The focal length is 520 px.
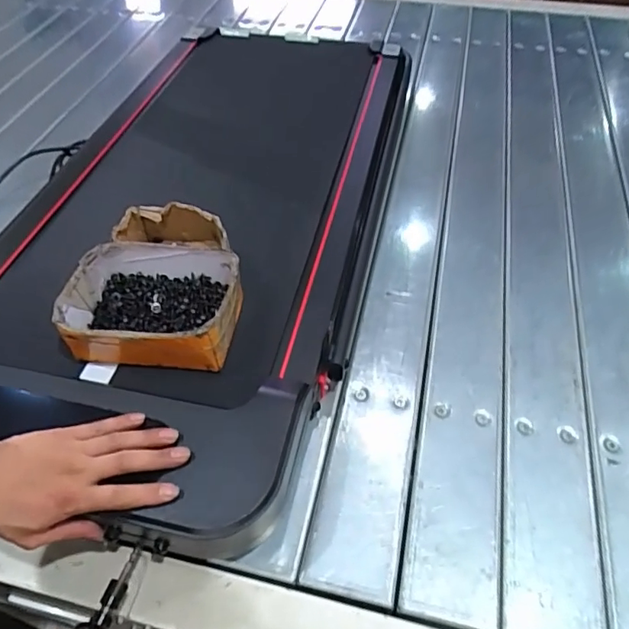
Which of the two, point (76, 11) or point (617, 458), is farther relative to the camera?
point (76, 11)

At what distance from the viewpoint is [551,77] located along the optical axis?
3.750 ft

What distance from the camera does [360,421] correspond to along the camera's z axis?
2.064 ft

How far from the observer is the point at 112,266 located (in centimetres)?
63.8

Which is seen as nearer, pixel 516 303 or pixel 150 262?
pixel 150 262

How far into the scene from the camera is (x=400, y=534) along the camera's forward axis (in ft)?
1.77

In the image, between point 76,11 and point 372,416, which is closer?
point 372,416

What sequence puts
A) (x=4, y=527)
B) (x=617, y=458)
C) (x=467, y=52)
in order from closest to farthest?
(x=4, y=527) < (x=617, y=458) < (x=467, y=52)

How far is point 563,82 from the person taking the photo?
45.06 inches

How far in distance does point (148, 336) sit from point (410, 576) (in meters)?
0.36

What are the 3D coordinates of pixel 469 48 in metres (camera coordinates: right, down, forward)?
(0.384, -0.657, 1.273)

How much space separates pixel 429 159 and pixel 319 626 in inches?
31.79

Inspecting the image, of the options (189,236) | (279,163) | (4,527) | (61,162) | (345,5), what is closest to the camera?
(4,527)

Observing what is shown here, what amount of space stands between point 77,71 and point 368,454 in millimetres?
1253

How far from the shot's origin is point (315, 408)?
0.62 metres

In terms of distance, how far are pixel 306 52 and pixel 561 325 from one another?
2.703 ft

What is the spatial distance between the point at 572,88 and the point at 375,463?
990 millimetres

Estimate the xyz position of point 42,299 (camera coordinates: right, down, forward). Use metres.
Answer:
(-0.379, -0.021, 0.718)

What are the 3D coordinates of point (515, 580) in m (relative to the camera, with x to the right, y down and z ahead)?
(0.201, 0.265, 0.514)

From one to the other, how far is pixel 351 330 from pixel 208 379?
18.1 centimetres

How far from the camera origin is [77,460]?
0.46 m

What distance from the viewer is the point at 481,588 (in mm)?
510

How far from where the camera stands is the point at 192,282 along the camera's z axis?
636 mm
